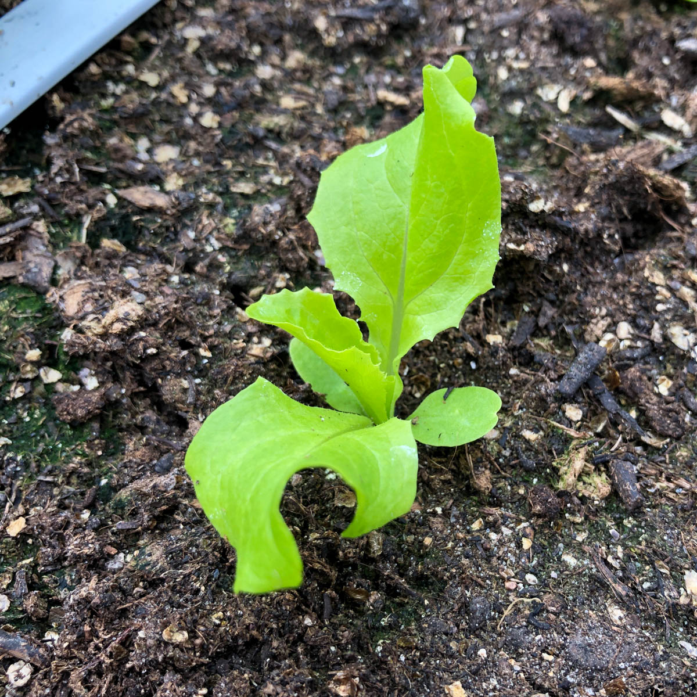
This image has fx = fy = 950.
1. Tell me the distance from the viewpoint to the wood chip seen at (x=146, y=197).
Roughly 7.4 inches.
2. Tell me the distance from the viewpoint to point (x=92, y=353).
Roughly 6.6 inches.
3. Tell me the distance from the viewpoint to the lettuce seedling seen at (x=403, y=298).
Roughly 6.3 inches.
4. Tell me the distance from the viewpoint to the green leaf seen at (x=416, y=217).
Roughly 6.0 inches.
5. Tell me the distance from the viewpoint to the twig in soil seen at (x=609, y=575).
Roughly 6.0 inches.
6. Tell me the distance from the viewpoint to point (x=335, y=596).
Roughly 5.8 inches.
